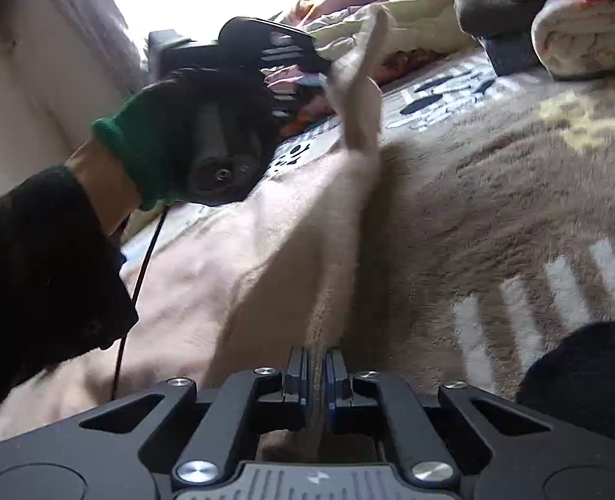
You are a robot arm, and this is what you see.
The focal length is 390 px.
How far back from the lens is the blanket at column 562, row 199? Use centimetres.
18.0
How far back from the lens is point column 493, row 192? Use centimetres.
22.5
How far back from the lens is point column 435, row 169? Use centimetres.
30.4
How far back from the lens is point column 562, row 282? Use centimetres.
14.3
How far back from the lens is point column 596, row 112? Use centimetres.
21.9
How far back from the lens is point column 536, row 281? Use centimetres.
15.3
Please give distance of the blanket at column 562, row 199 from point column 536, row 281. Use centimetres.
6.1
